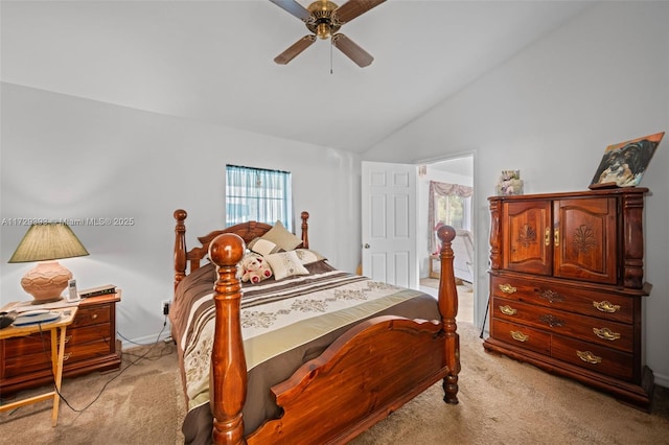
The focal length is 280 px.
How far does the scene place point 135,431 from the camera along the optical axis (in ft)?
5.43

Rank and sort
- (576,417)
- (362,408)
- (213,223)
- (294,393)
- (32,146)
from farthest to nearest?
(213,223), (32,146), (576,417), (362,408), (294,393)

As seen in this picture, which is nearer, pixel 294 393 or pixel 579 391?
pixel 294 393

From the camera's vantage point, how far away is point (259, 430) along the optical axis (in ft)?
3.45

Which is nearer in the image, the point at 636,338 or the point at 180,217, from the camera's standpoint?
the point at 636,338

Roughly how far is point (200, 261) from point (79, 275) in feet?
3.18

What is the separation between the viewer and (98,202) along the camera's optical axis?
2.54m

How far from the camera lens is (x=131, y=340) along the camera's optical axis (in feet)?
8.94

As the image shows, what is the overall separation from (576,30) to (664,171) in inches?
57.6

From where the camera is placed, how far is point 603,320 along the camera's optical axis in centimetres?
202

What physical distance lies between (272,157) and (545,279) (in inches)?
123

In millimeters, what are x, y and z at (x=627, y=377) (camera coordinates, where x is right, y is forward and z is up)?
(2015, 1904, -1067)

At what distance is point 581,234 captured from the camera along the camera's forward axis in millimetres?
2145

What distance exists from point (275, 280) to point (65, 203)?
1.94 metres

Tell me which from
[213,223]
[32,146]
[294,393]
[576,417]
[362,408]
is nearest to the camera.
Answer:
[294,393]

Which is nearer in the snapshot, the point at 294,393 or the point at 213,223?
the point at 294,393

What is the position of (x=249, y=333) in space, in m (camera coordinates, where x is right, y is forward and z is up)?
(-0.40, 1.31, -0.53)

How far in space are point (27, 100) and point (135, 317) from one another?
2054 mm

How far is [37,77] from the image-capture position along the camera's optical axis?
2184 millimetres

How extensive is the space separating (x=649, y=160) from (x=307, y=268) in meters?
2.75

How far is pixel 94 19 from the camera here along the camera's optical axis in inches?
71.7

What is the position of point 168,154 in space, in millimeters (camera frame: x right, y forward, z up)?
(-1723, 2881, 712)

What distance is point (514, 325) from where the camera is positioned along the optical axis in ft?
8.13
